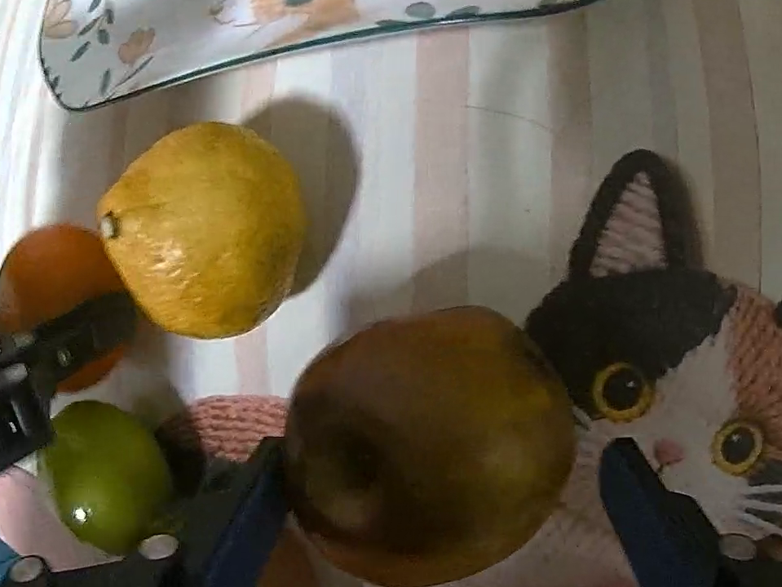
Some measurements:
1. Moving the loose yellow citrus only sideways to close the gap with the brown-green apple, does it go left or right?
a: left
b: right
b
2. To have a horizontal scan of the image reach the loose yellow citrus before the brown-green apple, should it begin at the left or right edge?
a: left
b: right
a
